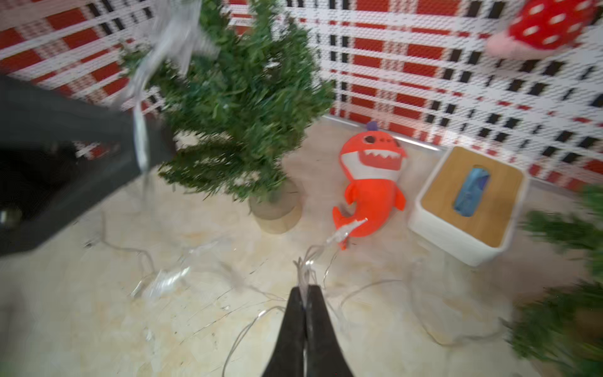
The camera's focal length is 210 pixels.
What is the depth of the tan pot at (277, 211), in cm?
37.4
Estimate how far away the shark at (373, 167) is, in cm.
36.3
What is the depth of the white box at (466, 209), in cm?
36.7
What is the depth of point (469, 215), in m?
0.323
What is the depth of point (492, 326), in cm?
28.7
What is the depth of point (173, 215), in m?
0.448
